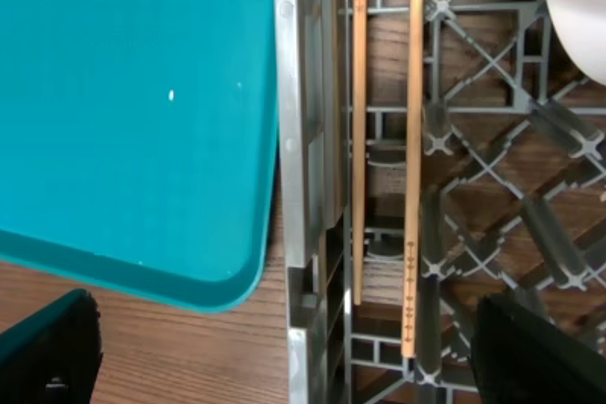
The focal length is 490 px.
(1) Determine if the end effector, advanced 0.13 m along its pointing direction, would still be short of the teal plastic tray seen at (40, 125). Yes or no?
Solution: yes
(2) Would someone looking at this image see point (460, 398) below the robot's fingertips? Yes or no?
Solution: yes
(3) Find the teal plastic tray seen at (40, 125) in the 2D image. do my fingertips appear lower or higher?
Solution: lower
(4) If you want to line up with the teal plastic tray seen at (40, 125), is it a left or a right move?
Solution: left
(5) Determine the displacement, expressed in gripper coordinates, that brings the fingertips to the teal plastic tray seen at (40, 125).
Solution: left: 0.177 m / down: 0.067 m / forward: 0.251 m
